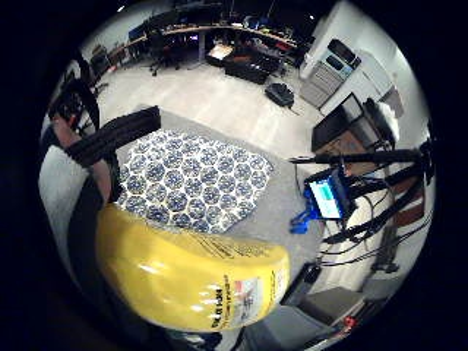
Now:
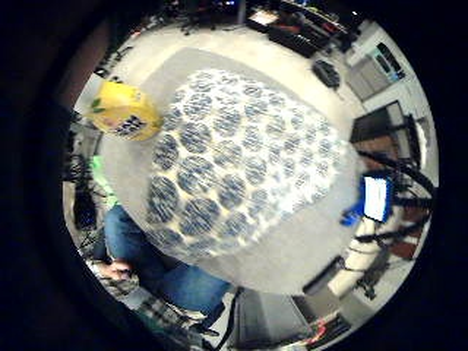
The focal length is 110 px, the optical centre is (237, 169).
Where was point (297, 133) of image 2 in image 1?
[213, 167]
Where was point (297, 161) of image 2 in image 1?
[218, 188]
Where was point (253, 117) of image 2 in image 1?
[172, 165]
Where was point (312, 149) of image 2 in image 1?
[231, 176]
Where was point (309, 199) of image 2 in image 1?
[237, 216]
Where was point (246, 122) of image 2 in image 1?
[167, 169]
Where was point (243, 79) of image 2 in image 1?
[171, 135]
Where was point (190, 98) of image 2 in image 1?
[134, 159]
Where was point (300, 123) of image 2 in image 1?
[214, 158]
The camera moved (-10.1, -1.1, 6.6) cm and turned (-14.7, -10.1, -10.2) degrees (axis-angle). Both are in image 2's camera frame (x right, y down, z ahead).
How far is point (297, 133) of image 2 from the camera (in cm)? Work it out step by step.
Match in image 1: (213, 167)
Lens distortion: too large to triangulate
Depth by eye ≈ 15.4 cm
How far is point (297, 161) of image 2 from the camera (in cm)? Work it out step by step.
Match in image 1: (218, 188)
Lens distortion: too large to triangulate
Depth by eye ≈ 17.0 cm
